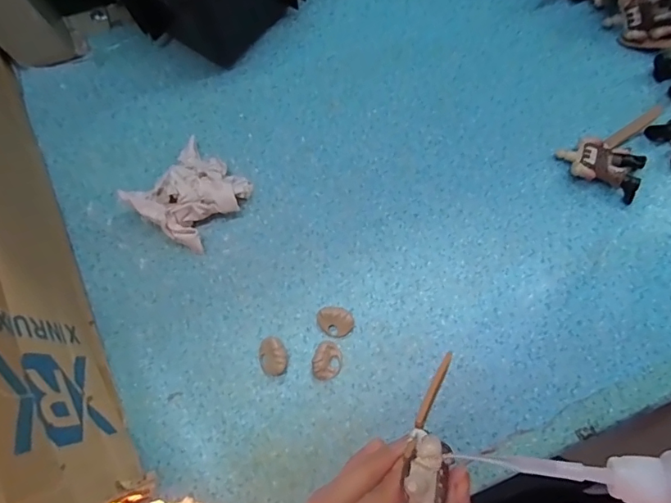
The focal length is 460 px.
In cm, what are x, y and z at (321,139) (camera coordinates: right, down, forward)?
(-1.0, -8.4, 35.1)

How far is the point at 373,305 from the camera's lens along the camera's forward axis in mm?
316

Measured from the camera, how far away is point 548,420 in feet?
0.94

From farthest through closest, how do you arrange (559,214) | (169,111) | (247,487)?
(169,111) > (559,214) > (247,487)

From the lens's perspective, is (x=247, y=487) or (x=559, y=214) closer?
(x=247, y=487)

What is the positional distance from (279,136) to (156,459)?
23.3 centimetres

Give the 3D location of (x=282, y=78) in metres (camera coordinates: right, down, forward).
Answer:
(-0.040, -0.135, 0.367)

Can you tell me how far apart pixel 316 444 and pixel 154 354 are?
12.2cm

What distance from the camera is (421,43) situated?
369 millimetres

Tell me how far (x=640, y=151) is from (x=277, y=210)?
27.9 centimetres

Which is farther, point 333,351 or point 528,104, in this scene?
point 528,104

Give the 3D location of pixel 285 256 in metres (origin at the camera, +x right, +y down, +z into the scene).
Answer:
(-0.034, 0.004, 0.329)

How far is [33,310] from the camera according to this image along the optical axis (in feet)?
0.88

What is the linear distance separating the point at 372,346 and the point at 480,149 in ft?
0.55

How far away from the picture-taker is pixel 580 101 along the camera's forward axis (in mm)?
346

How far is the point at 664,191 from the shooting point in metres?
0.32

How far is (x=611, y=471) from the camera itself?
0.490 ft

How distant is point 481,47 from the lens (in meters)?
0.36

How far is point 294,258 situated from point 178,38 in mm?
200

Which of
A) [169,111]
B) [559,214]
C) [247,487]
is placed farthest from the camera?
[169,111]

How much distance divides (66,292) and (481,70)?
335mm

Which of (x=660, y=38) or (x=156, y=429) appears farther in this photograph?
(x=660, y=38)

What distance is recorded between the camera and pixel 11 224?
0.932ft
